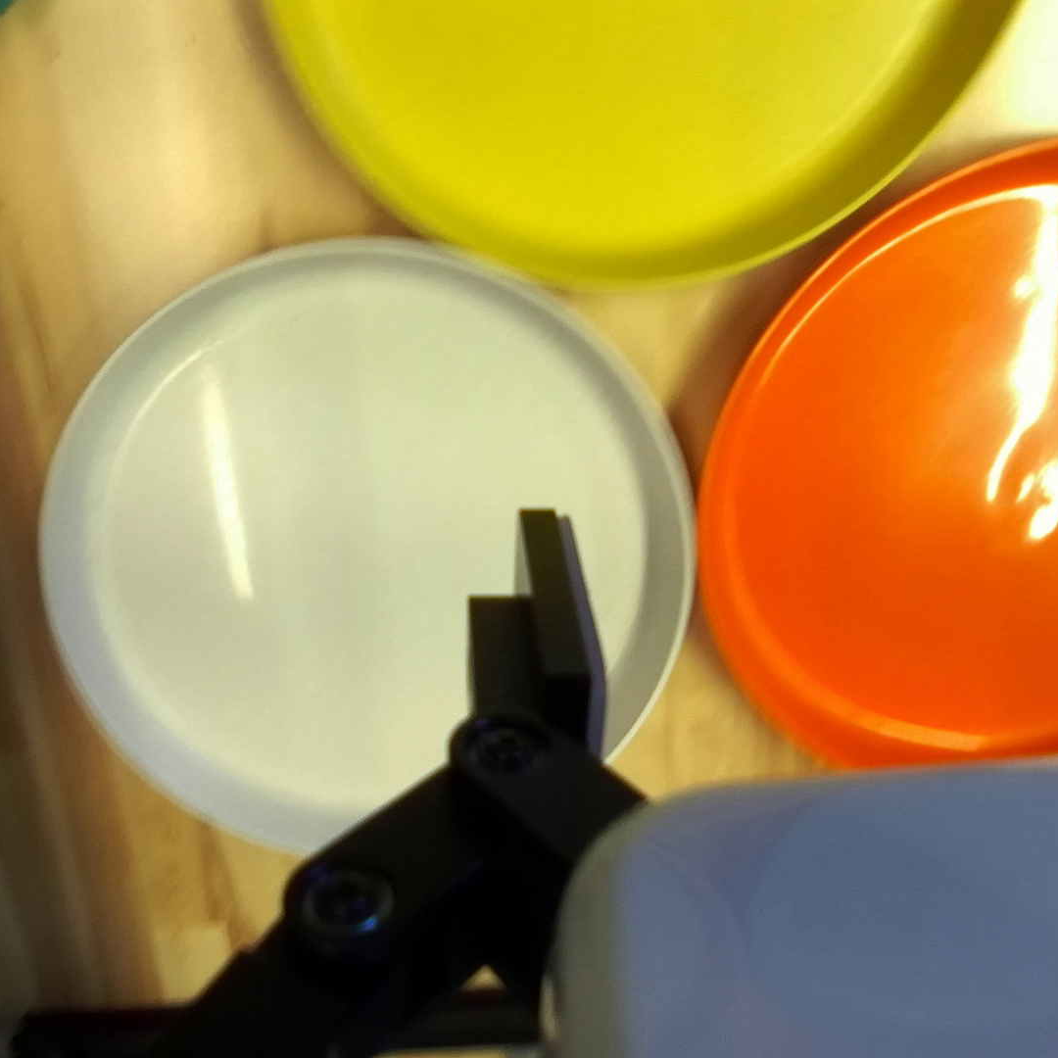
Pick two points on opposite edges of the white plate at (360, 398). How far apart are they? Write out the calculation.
Actual span ~ 24.9 cm
Edge pixels: (53, 628), (668, 429)
Apparent span = sqrt((668 - 53)**2 + (628 - 429)**2) = 646 px
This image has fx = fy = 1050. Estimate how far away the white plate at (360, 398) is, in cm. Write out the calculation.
Distance from the camera = focal length * actual span / apparent span = 1050 * 24.9 / 646 = 40.5 cm
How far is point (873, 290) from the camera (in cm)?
37.9
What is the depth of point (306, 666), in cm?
44.0
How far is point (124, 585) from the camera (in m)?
0.427
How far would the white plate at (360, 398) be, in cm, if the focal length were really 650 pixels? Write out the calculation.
Distance from the camera = focal length * actual span / apparent span = 650 * 24.9 / 646 = 25.1 cm
